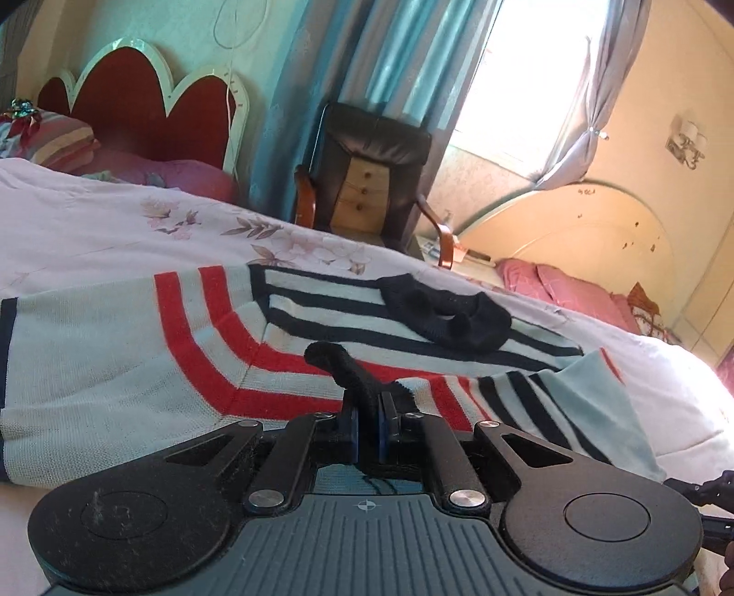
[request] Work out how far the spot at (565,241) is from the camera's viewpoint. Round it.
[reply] 161 centimetres
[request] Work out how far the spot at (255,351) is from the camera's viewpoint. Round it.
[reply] 22 centimetres
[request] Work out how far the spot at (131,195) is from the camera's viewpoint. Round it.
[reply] 33 centimetres
